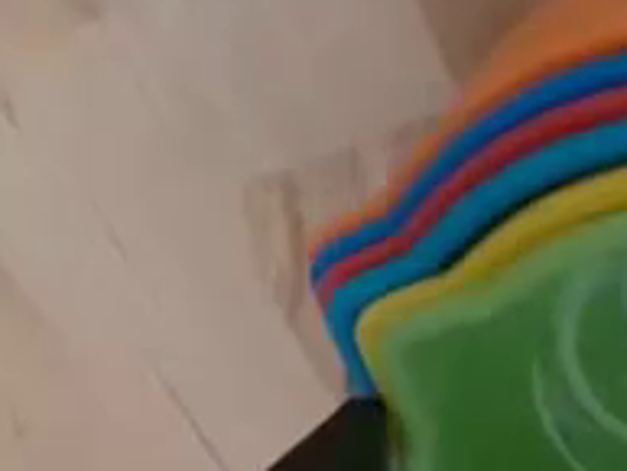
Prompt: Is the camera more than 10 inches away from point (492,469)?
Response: no

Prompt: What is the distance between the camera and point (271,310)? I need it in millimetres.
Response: 186 millimetres

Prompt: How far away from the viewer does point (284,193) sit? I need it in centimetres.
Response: 17.4 centimetres

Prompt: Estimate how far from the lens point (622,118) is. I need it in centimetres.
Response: 9.7 centimetres

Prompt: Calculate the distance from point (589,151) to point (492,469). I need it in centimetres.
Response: 3.7 centimetres

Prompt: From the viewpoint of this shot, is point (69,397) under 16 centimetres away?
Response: no

